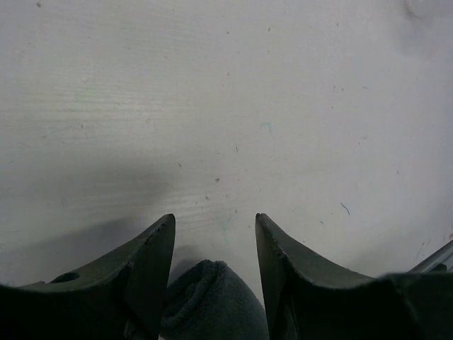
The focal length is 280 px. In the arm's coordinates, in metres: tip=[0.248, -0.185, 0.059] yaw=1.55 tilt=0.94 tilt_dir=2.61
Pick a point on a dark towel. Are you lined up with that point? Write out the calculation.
Dark towel: at (211, 304)
Where the gripper would land if it went straight down: (176, 203)
Error right in the image ≈ 0.001 m
Error up in the image ≈ -0.052 m
Image right, in the arm's axes = (cos(yaw), sin(yaw)) = (cos(1.55), sin(1.55)) = (0.021, 1.000)
Image up, in the arm's axes = (-sin(yaw), cos(yaw)) = (-1.000, 0.021)
Move = error right * image right + error up * image up = 0.001 * (0.021, 1.000) + (-0.052) * (-1.000, 0.021) = (0.052, 0.000) m
Target = tip + move = (0.248, -0.185) + (0.052, 0.000) = (0.300, -0.185) m
Distance to move = sqrt(0.052^2 + 0.000^2) = 0.052 m
Lined up (within 0.02 m)? 0.052 >= 0.02, so no
